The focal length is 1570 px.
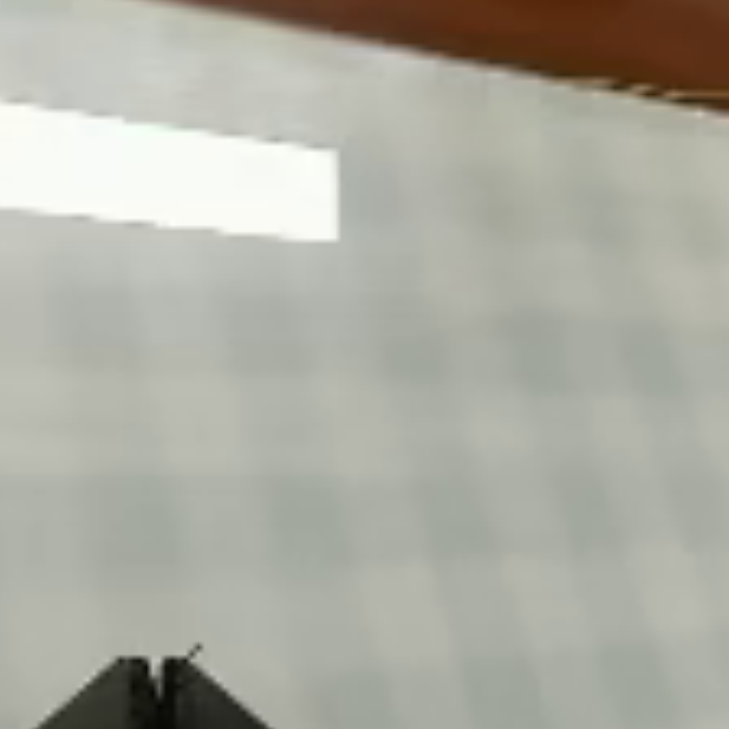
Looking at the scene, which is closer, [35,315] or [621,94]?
[35,315]

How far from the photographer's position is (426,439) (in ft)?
2.107

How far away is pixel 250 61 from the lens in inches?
26.46

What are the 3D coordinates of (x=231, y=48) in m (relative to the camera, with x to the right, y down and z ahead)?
(-0.056, -0.133, 0.667)

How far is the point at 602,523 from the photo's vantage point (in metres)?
0.683

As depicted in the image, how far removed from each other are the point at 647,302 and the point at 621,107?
0.117 metres

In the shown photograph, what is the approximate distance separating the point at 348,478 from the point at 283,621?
2.81 inches

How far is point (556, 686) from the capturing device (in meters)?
0.628

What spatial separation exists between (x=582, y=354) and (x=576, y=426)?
39mm

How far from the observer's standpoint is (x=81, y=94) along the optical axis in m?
0.604

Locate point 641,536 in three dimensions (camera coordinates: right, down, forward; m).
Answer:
(0.119, 0.075, 0.695)

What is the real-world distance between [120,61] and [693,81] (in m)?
0.372

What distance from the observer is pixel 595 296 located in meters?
0.747

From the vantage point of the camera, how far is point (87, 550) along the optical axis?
0.523 meters

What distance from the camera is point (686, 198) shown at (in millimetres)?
826

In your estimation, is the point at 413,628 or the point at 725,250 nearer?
the point at 413,628

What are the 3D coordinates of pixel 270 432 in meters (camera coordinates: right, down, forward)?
(-0.036, 0.026, 0.594)

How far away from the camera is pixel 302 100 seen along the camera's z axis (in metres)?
0.682

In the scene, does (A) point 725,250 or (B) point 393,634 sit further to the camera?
(A) point 725,250

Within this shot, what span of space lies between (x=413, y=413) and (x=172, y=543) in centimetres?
13.8

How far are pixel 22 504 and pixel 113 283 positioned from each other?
0.333 ft
